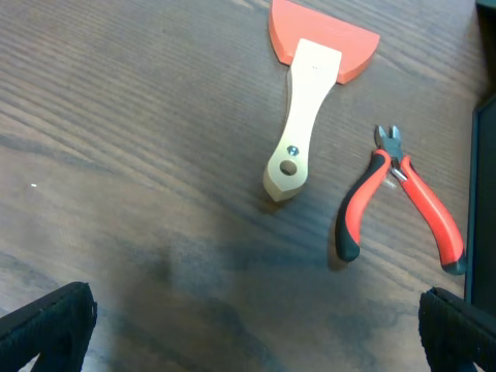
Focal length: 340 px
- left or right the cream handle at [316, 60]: right
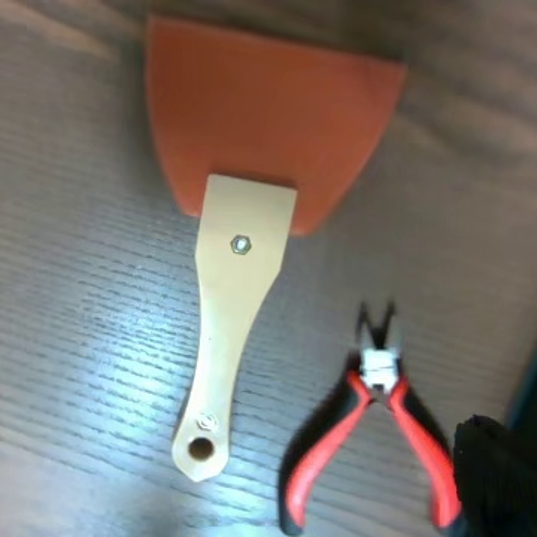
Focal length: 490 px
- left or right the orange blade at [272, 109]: right
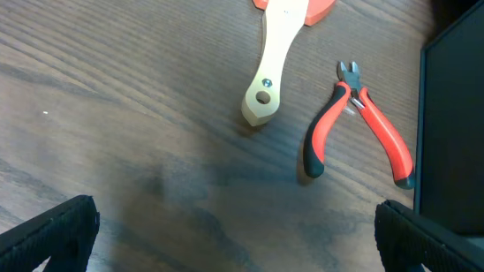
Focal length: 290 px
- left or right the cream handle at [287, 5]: right
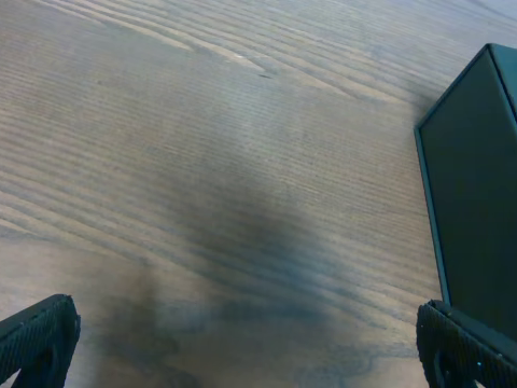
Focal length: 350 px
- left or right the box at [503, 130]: right
